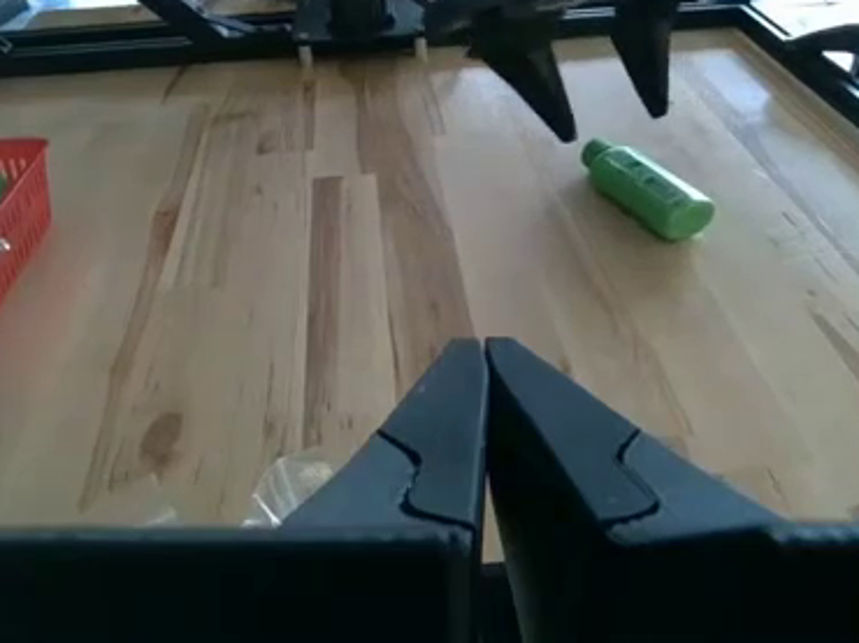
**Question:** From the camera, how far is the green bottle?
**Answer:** 45.7 cm

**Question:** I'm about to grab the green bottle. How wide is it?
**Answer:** 3.5 cm

